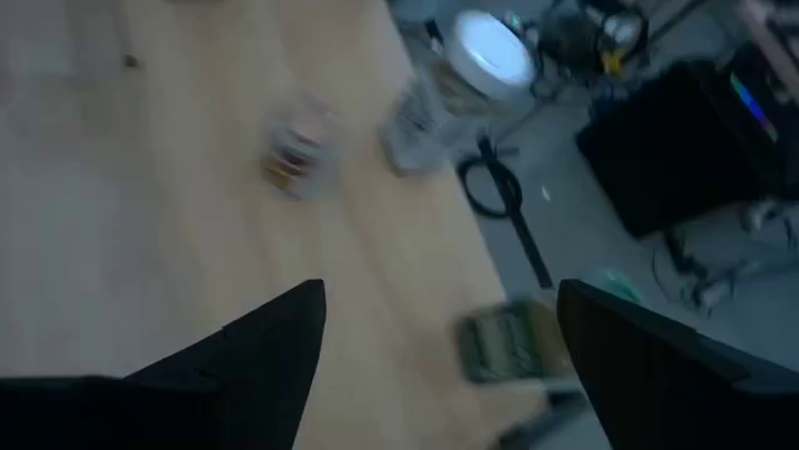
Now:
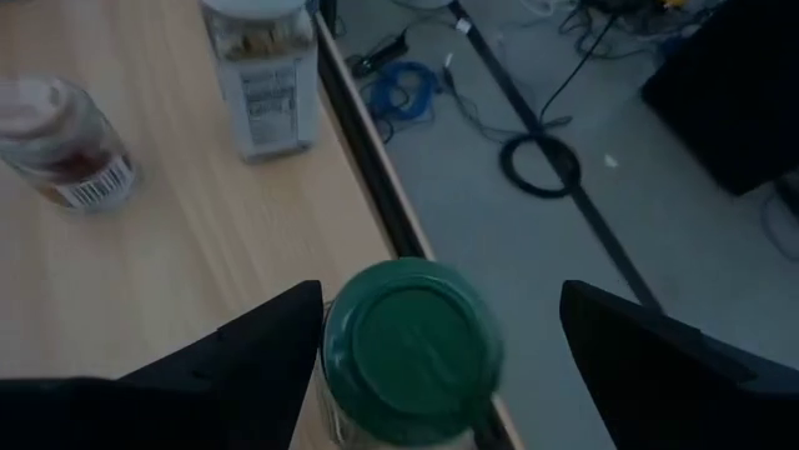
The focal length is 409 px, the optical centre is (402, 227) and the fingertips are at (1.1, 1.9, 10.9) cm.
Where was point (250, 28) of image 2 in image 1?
[478, 98]
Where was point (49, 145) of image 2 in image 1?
[315, 152]
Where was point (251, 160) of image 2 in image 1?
[403, 173]
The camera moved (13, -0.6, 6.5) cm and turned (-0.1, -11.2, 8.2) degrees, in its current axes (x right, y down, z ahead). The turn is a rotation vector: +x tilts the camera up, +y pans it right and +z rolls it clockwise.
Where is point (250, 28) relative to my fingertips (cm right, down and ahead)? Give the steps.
Same point in image 1: (478, 98)
Lens distortion: small
Without the rotation = (478, 98) rotated by (0.1, 11.2, -8.2) degrees = (544, 74)
Parallax in x = 544 - 250 = 294 px
Pixels from centre = 544 - 402 = 142 px
Depth = (focal length * move right - pixels from centre * move ahead) / parallax = (409 * 13 - 142 * 6.5) / 294 = (5317 - 923) / 294 = 4394 / 294 = 14.9 cm
Right of the camera = (x - centre x) * depth / focal length = (250 - 402) * 14.9 / 409 = -5.5 cm
Down from the camera = (y - centre y) * depth / focal length = (28 - 227) * 14.9 / 409 = -7.2 cm
From the fingertips = (right, down, depth) - fingertips = (-5.5, -7.2, 14.9) - (1.1, 1.9, 10.9) = (-6.6, -9.1, 4.0) cm
Would closing now pinch that exact spot? no
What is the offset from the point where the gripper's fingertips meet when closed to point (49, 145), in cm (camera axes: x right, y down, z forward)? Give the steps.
Same point in image 1: (315, 152)
Lens distortion: small
Without the rotation = (315, 152) rotated by (0.1, 11.2, -8.2) degrees = (386, 160)
Parallax in x = 386 - 49 = 337 px
Pixels from centre = 386 - 402 = -16 px
Depth = (focal length * move right - pixels from centre * move ahead) / parallax = (409 * 13 - (-16) * 6.5) / 337 = (5317 - (-104)) / 337 = 5421 / 337 = 16.1 cm
Right of the camera ≈ -14.1 cm
Down from the camera ≈ -3.3 cm
From the fingertips = (right, down, depth) - fingertips = (-14.1, -3.3, 16.1) - (1.1, 1.9, 10.9) = (-15.2, -5.2, 5.2) cm
Would closing now pinch that exact spot? no
